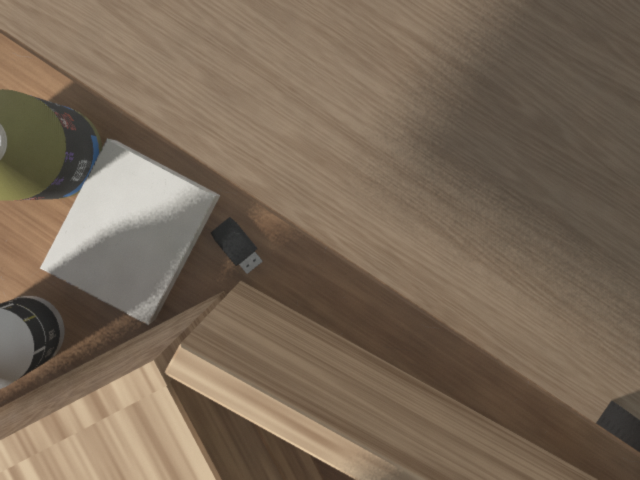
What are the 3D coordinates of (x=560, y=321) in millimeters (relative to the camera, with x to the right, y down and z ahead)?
(327, 111, 1665)

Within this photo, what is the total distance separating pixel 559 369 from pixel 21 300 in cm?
100.2

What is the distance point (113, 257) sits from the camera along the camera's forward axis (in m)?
0.824

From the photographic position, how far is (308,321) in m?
0.840

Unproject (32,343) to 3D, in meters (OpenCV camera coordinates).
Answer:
(-0.181, 0.065, 0.770)

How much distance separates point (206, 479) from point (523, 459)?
0.974 ft

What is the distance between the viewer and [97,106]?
856 millimetres

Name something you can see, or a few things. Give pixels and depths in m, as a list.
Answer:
- plug [236, 245]: 0.850 m

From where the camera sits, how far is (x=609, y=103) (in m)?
1.653

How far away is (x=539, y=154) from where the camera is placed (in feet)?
5.433

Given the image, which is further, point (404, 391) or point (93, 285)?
point (93, 285)

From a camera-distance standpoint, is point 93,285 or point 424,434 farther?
point 93,285

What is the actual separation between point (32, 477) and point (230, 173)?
3.835ft

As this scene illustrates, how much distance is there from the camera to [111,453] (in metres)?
0.505

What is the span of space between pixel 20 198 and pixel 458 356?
1.068 ft

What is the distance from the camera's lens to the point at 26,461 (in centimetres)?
50.5

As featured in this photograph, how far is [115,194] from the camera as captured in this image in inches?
32.38

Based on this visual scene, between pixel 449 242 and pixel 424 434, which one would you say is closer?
pixel 424 434
